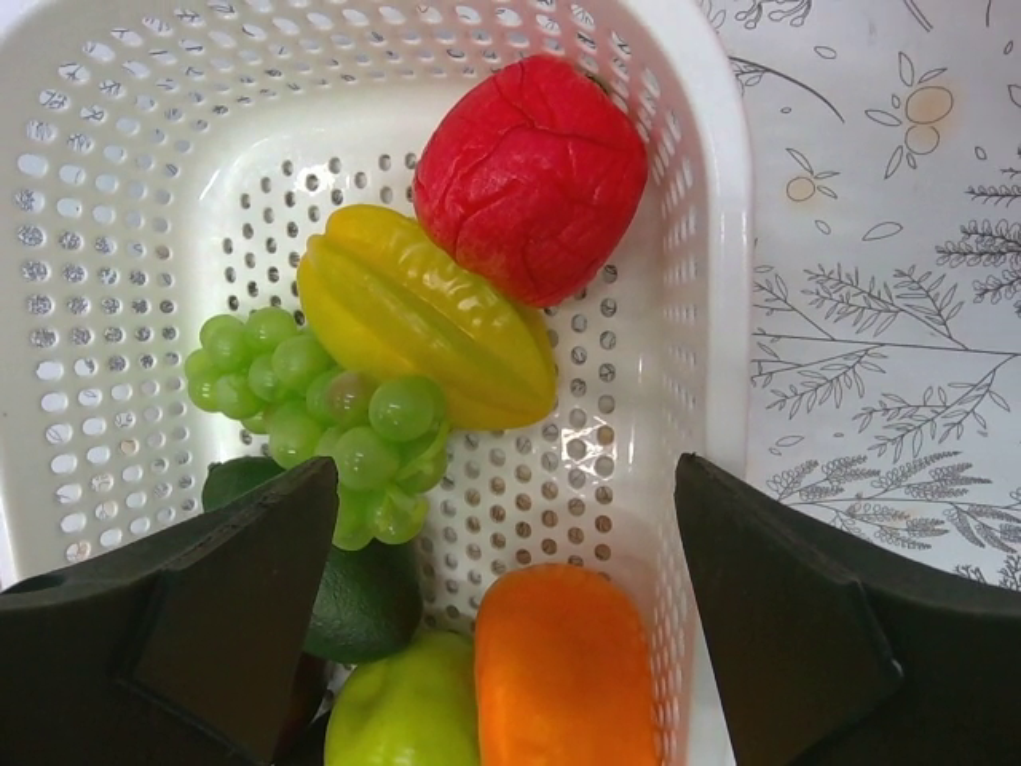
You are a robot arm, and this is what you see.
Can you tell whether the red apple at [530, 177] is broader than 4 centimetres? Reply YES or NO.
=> YES.
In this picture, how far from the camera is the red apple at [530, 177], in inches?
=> 6.3 inches.
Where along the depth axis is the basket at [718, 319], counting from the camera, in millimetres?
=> 137 millimetres.
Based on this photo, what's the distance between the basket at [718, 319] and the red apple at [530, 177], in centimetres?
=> 6.1 centimetres.
